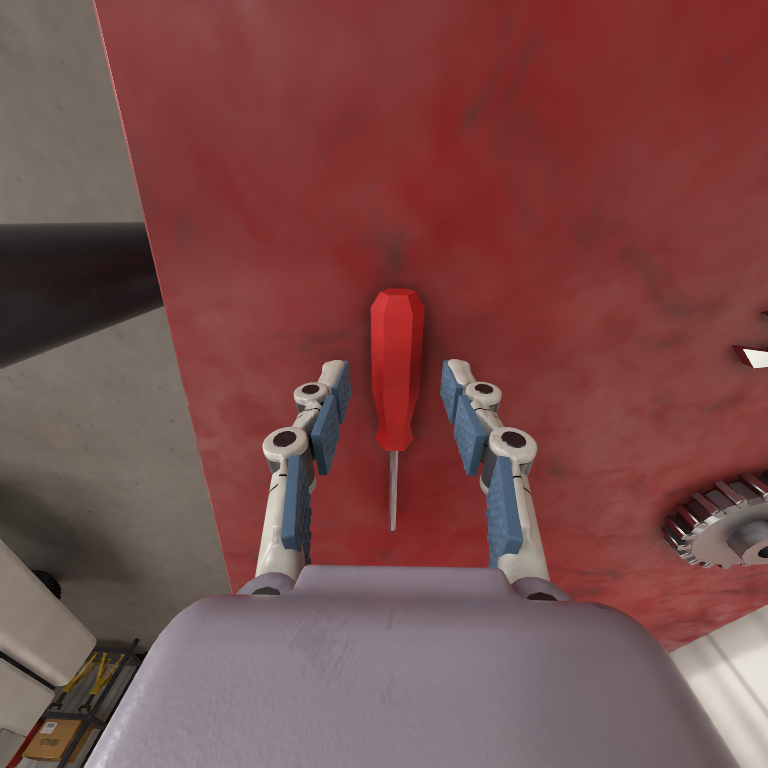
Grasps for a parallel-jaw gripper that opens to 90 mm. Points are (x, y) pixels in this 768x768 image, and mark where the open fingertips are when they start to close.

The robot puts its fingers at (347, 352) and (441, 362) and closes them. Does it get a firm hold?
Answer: Yes

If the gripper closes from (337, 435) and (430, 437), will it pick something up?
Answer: No

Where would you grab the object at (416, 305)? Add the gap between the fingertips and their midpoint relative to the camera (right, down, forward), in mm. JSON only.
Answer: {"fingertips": [[354, 370], [436, 371]], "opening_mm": 51, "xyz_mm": [7, -8, 170]}

